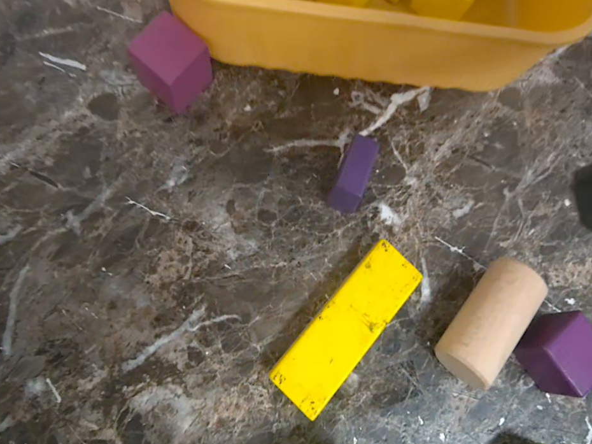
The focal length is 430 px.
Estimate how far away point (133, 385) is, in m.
0.211
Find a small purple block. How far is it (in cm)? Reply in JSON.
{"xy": [169, 55], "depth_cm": 21.9}
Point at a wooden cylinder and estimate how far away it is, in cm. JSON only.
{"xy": [483, 333], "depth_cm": 20.9}
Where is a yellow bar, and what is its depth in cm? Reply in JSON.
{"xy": [322, 357], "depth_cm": 21.1}
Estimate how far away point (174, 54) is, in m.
0.219
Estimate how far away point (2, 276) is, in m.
0.214
